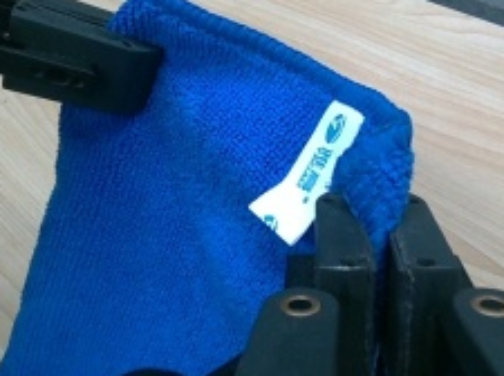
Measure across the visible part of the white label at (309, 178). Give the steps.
Physical size ≈ 3.0 cm
Edge pixels: (271, 227), (360, 114)
Apparent size = √((360 − 271)² + (227 − 114)²) = 144 px
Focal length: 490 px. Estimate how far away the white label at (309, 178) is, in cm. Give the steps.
Distance = focal length × physical size / apparent size = 490 × 3.0 / 144 = 10.2 cm
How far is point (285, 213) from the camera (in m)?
0.102
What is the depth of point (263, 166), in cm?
11.3
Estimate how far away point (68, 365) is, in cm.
16.2
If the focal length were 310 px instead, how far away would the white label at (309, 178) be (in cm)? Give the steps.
Distance = focal length × physical size / apparent size = 310 × 3.0 / 144 = 6.5 cm
